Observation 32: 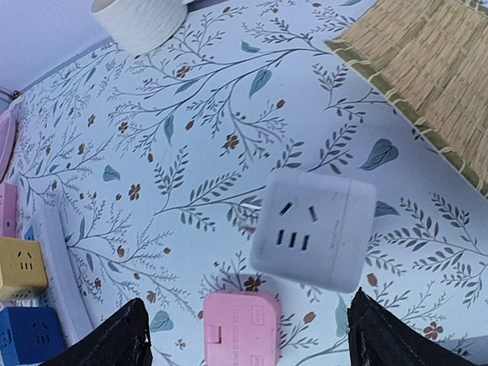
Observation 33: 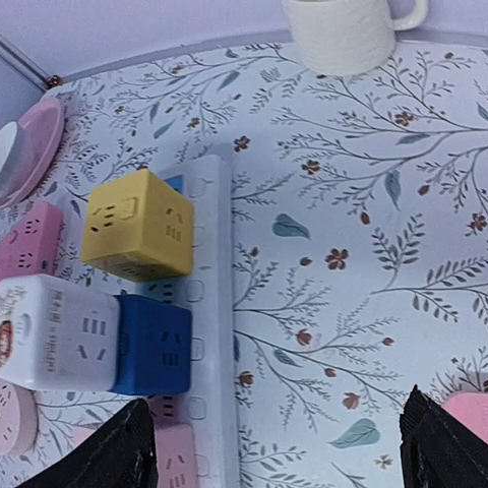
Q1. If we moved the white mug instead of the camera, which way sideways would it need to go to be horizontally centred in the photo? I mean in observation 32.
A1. right

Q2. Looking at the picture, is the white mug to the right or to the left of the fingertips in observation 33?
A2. right

